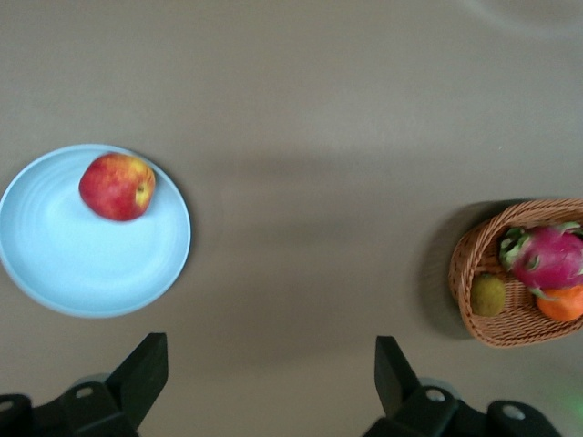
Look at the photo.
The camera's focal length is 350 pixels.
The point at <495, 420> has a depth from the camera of 3.7 inches.
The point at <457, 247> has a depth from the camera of 22.8 inches.
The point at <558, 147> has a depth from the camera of 24.1 inches.
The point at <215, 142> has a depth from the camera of 17.4 inches.
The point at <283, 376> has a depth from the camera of 21.1 inches.
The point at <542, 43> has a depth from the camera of 22.0 inches.
